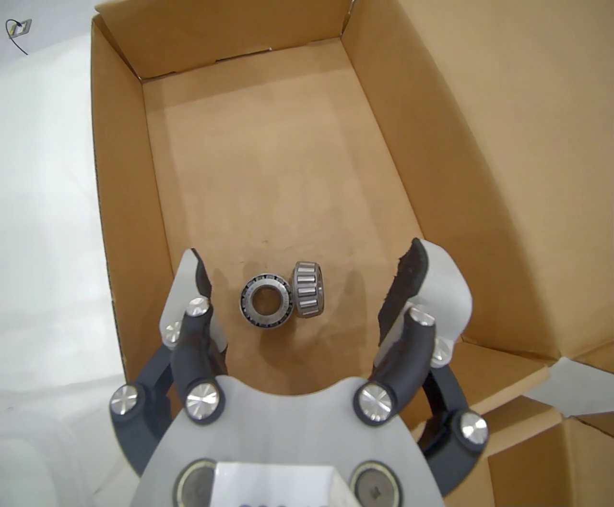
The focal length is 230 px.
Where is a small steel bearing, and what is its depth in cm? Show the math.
Pixel: (267, 280)
Edge pixels: (266, 273), (266, 328)
Span in pixels = 328 - 273 = 55 px
Real span ≈ 3.7 cm
Depth = focal length × real span / span in pixels = 230 × 3.7 / 55 = 15.5 cm
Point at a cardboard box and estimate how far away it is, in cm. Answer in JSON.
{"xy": [265, 134], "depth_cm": 19.5}
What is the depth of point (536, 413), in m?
0.102
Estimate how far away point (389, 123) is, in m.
0.186
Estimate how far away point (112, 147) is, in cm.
14.0
